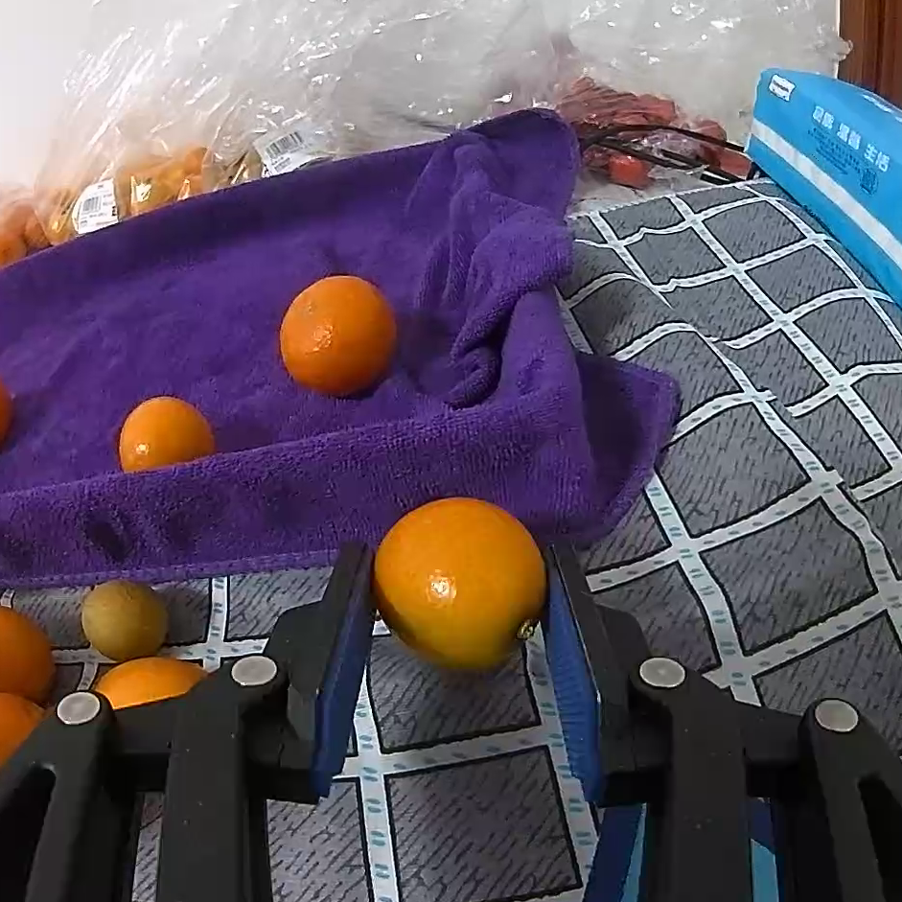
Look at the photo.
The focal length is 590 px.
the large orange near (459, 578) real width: 32 mm
